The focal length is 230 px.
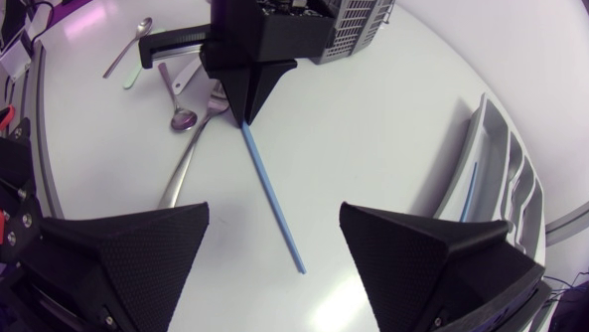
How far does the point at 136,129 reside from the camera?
193mm

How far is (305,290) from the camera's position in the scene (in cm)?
17.2

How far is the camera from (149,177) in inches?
7.04

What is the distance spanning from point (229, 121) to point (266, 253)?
133 mm

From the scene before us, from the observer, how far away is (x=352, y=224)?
9.3cm

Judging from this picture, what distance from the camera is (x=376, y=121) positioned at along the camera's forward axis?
266 millimetres

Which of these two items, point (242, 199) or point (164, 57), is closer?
point (164, 57)

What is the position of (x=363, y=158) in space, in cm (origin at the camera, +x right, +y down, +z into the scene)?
(7.5, -0.7, 23.8)

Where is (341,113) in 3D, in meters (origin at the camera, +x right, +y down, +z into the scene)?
(0.056, -0.061, 0.257)

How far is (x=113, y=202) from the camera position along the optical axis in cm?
16.0

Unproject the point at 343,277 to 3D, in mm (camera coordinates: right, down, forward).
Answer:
(45, 101, 183)

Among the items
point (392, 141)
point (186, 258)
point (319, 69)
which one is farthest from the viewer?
point (319, 69)

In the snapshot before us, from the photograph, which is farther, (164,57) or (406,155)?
(406,155)

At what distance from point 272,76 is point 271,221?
122mm

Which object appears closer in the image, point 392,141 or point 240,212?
point 240,212

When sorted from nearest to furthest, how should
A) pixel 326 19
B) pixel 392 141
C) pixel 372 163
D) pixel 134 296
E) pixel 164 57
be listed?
pixel 134 296
pixel 326 19
pixel 164 57
pixel 372 163
pixel 392 141

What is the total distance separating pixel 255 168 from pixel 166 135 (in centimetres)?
9.8

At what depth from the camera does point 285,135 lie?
229 mm

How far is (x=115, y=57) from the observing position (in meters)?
0.223

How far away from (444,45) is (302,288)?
2.247 ft

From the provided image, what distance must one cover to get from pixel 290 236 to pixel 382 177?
0.391 ft

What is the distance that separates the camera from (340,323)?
0.539 ft

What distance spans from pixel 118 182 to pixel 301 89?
0.226m
